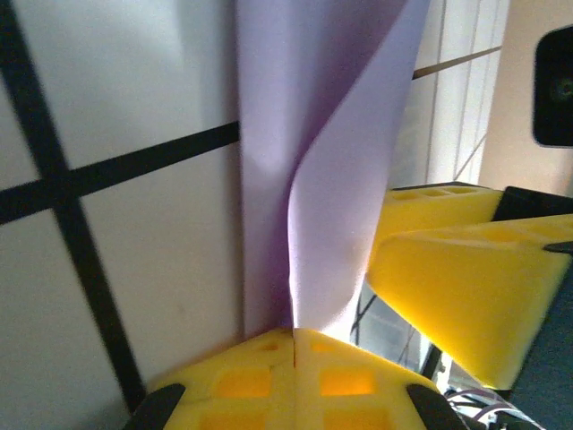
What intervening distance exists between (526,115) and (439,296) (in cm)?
50.7

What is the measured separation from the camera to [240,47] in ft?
0.221

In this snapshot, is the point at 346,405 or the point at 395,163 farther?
the point at 395,163

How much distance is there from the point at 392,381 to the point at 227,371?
0.105 feet

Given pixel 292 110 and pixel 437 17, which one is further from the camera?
pixel 437 17

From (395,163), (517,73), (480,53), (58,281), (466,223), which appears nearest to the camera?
(58,281)

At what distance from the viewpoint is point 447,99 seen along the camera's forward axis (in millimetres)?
227

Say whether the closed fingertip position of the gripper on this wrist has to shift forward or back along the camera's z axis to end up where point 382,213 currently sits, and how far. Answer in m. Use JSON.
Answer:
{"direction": "forward", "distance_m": 0.025}

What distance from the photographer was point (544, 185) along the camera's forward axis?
49.1 cm

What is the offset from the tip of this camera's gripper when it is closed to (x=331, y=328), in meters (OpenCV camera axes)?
(0.013, 0.000, 0.015)

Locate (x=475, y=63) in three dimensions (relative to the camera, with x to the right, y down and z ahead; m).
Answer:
(0.156, -0.126, 0.286)

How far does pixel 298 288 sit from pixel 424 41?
13.8 centimetres

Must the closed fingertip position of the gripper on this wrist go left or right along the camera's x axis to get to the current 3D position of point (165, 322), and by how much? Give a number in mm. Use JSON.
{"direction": "left", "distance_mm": 24}

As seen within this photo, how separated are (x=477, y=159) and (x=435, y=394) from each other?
42.0 centimetres

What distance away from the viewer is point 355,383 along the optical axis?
7.3 centimetres

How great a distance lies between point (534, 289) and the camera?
0.240ft

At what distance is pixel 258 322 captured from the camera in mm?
90

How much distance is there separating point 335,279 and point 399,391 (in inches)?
1.62

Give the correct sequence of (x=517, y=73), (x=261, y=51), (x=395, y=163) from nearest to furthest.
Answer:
(x=261, y=51), (x=395, y=163), (x=517, y=73)

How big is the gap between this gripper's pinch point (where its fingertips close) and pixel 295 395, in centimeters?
3.3

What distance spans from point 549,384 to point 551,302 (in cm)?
2.0

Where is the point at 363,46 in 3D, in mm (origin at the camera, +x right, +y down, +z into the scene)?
(20, -43, 89)

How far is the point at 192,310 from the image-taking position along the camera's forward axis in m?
0.072

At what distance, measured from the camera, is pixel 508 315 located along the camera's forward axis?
0.076 m

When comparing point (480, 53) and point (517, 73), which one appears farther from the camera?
point (517, 73)

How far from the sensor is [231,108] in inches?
2.76

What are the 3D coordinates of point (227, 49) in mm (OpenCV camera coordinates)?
(-11, -31, 66)
